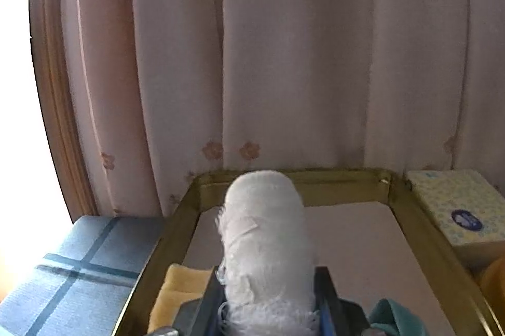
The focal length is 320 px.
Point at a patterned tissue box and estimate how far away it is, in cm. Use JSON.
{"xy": [466, 215], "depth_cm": 21.4}
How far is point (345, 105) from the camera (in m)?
0.272
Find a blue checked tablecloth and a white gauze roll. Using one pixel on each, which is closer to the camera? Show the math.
Blue checked tablecloth: at (36, 330), depth ≈ 18.1 cm
White gauze roll: at (267, 252), depth ≈ 10.7 cm
Compare the depths: 10.7 < 18.1
Closer: white gauze roll
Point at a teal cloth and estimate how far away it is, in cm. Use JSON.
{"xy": [399, 322], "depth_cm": 15.4}
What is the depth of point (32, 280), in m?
0.231
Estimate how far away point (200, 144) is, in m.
0.292
